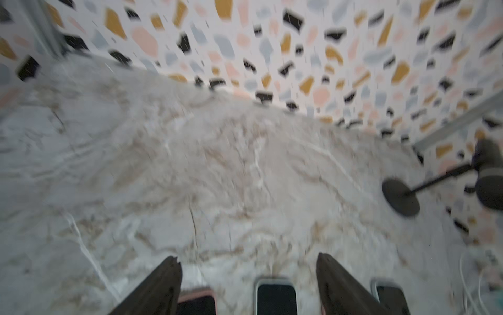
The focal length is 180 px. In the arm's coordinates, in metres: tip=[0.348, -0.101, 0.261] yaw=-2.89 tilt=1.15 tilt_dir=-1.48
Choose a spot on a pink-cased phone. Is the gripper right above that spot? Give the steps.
Pink-cased phone: pixel (195, 303)
Going straight down, the gripper lands at: (198, 292)
Offset right in the picture ≈ -0.002 m
Offset up in the picture ≈ -0.012 m
Picture right, in the arm's axes = (cos(yaw), sin(yaw)) = (cos(-2.89), sin(-2.89)) = (-0.969, -0.249)
Picture up, in the arm's axes = (-sin(yaw), cos(yaw)) = (0.249, -0.969)
Move = offset right × picture right + offset up × picture up = -0.002 × (-0.969, -0.249) + (-0.012) × (0.249, -0.969) = (-0.001, 0.012) m
Goal = tip + move = (0.348, -0.101) + (-0.001, 0.012) = (0.347, -0.089) m
Distance to move = √((-0.001)² + 0.012²) = 0.012 m
Lined up (within 0.02 m)? 0.012 < 0.02, so yes
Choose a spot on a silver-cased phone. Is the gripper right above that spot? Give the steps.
Silver-cased phone: pixel (276, 297)
Going straight down, the gripper lands at: (198, 292)
Offset right in the picture ≈ 0.127 m
Offset up in the picture ≈ -0.005 m
Picture right, in the arm's axes = (cos(yaw), sin(yaw)) = (cos(-2.89), sin(-2.89)) = (-0.969, -0.249)
Picture up, in the arm's axes = (-sin(yaw), cos(yaw)) = (0.249, -0.969)
Move = offset right × picture right + offset up × picture up = 0.127 × (-0.969, -0.249) + (-0.005) × (0.249, -0.969) = (-0.124, -0.027) m
Goal = tip + move = (0.348, -0.101) + (-0.124, -0.027) = (0.224, -0.128) m
Distance to move = √((-0.124)² + (-0.027)²) = 0.127 m
Lined up (within 0.02 m)? 0.127 ≥ 0.02, so no
